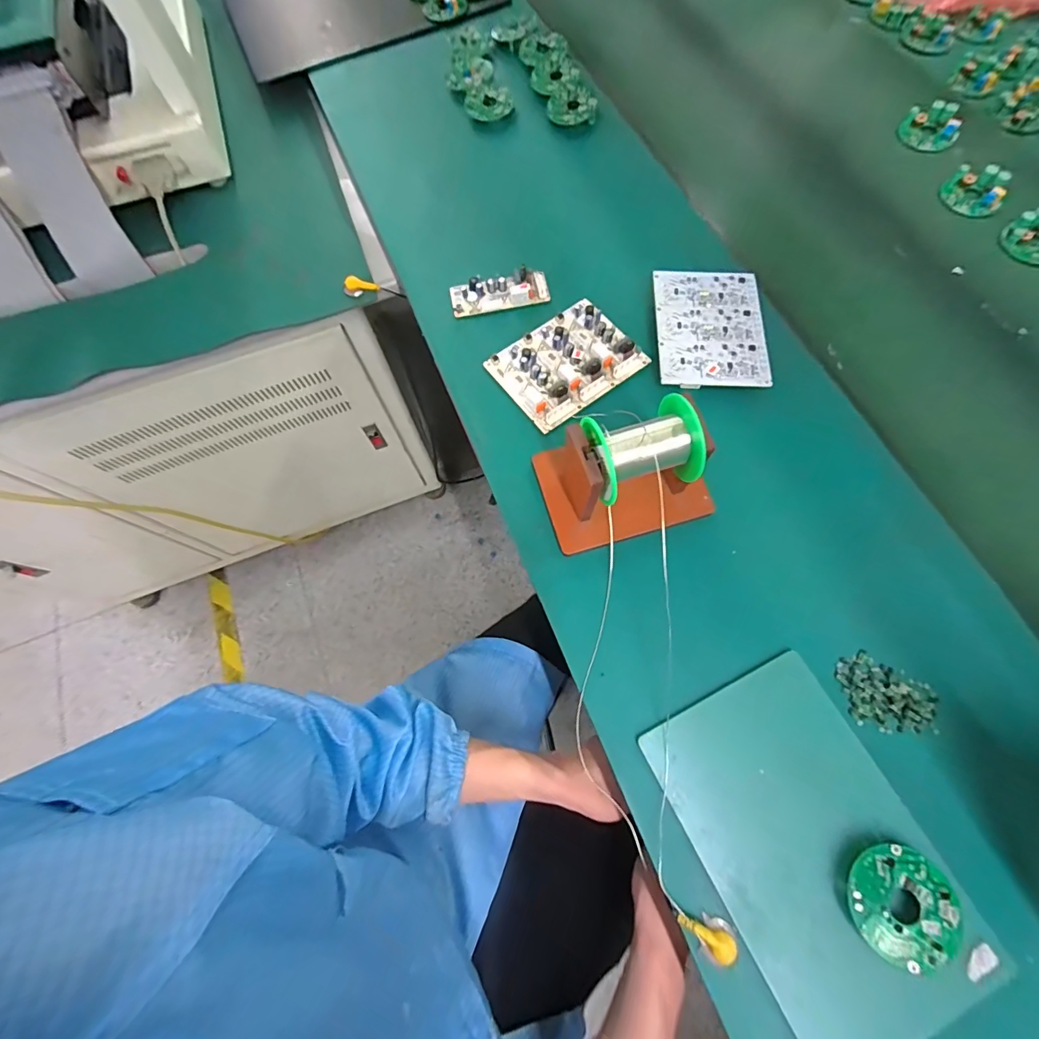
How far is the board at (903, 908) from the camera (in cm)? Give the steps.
Edges: (907, 845), (908, 972)
Actual size ≈ 8.3 cm
Apparent size = √((908 - 907)² + (972 - 845)²) = 127 px
Focal length ≈ 450 px
Distance = focal length · actual size / apparent size = 450 · 8.3 / 127 = 29.4 cm
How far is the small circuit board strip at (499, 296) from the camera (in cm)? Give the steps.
Edges: (450, 301), (547, 282)
Actual size ≈ 10.7 cm
Apparent size = √((547 - 450)² + (301 - 282)²) = 99 px
Distance = focal length · actual size / apparent size = 450 · 10.7 / 99 = 48.6 cm
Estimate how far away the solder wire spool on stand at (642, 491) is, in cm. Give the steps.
Edges: (542, 497), (715, 446)
Actual size ≈ 14.7 cm
Apparent size = √((715 - 542)² + (497 - 446)²) = 180 px
Distance = focal length · actual size / apparent size = 450 · 14.7 / 180 = 36.8 cm
